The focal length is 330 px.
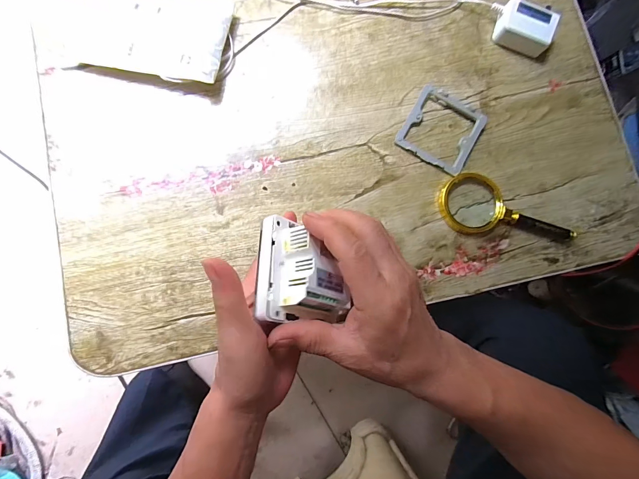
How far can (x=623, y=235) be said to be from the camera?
41.0 cm

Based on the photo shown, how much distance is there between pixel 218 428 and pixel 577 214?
44.9cm

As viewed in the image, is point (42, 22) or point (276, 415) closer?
point (42, 22)

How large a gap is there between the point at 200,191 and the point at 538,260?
0.39 m

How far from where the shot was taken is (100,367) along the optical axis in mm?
317

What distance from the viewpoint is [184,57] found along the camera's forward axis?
357 mm

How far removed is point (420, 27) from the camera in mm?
421

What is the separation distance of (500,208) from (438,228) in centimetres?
7.2

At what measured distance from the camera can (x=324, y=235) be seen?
240mm

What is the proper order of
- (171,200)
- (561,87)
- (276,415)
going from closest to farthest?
(171,200)
(561,87)
(276,415)

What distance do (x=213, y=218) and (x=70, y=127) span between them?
0.618 ft

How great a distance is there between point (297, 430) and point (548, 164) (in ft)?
2.44

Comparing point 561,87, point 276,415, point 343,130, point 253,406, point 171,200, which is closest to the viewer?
point 253,406

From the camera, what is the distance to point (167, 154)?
1.181 ft

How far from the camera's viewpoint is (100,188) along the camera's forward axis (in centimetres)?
34.1

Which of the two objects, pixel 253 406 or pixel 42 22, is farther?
pixel 42 22

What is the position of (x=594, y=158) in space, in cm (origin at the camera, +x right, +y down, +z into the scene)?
(32.7, -9.6, 41.6)

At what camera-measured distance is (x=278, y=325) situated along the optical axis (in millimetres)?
246

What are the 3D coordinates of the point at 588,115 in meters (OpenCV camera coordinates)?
(0.329, -0.152, 0.429)

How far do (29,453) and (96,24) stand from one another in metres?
0.87

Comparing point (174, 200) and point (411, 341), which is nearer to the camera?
point (411, 341)

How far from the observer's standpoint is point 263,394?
23.7 centimetres

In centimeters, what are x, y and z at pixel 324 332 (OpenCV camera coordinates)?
(0.3, 7.1, 24.9)
